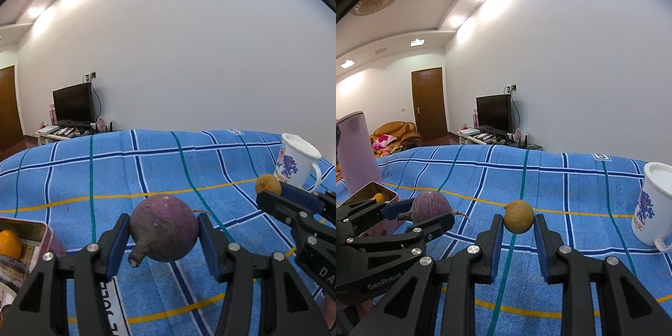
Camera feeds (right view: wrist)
(1) What depth would a depth sensor at the camera report for the surface at (393, 106)? Answer in a sentence.
Solution: The camera is 3.172 m from the surface at (393, 106).
(2) distance camera the surface at (460, 172)
Answer in a sentence.
Solution: The depth is 0.316 m.
(3) Which is the more faraway one, the purple fruit at (431, 204) or the small tan round fruit at (519, 216)? Tell me briefly.
Solution: The purple fruit.
(4) What's the z-distance of the tin at (386, 193) from the camera? Tell me briefly.
Solution: Around 0.260 m.
(5) How far is the surface at (524, 82) located from the small tan round fruit at (519, 216)? Tell me briefly.
Solution: Roughly 1.681 m.
(6) Work out how far the surface at (524, 82) is from the camera's viewpoint. Answer in a sentence.
Solution: I'd estimate 1.488 m.
(7) Find which of the surface at (466, 285) and the surface at (617, 164) lies farther from the camera. Tell me briefly.
Solution: The surface at (617, 164).
